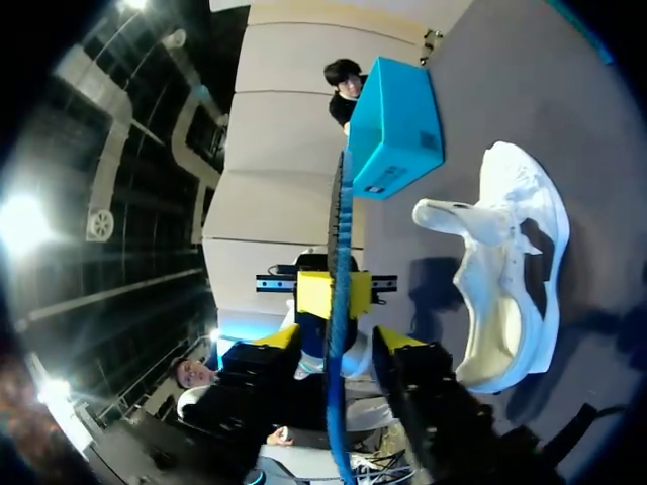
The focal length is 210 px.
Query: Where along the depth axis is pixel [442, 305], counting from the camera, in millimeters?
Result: 367 millimeters
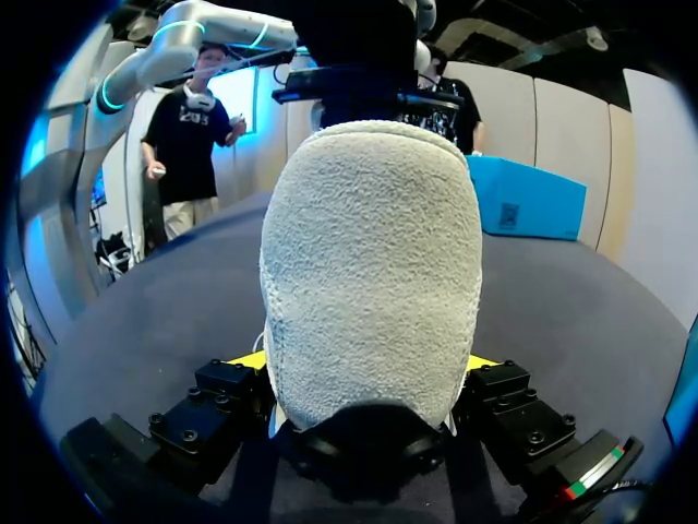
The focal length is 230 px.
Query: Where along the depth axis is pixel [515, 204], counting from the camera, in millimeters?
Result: 343 millimeters
